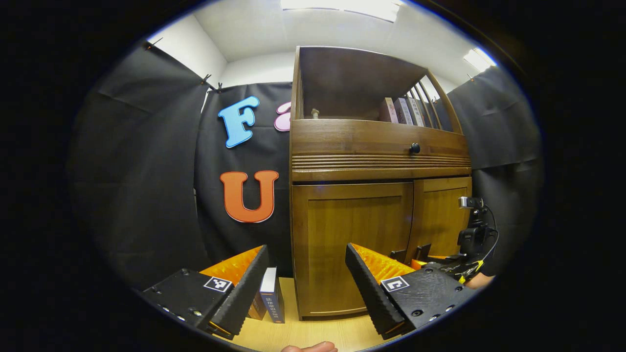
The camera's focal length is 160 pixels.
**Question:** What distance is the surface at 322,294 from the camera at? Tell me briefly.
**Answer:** 293 millimeters, roughly.

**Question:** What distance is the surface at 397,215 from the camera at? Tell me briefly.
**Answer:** 299 millimeters, roughly.

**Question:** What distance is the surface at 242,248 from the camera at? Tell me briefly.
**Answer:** 707 millimeters, roughly.

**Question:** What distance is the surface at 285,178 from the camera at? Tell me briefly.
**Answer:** 767 millimeters, roughly.

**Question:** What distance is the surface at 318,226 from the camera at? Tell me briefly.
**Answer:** 293 millimeters, roughly.

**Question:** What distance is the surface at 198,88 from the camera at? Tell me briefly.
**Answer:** 557 millimeters, roughly.

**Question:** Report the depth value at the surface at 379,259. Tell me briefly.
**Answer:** I'd say 104 millimeters.

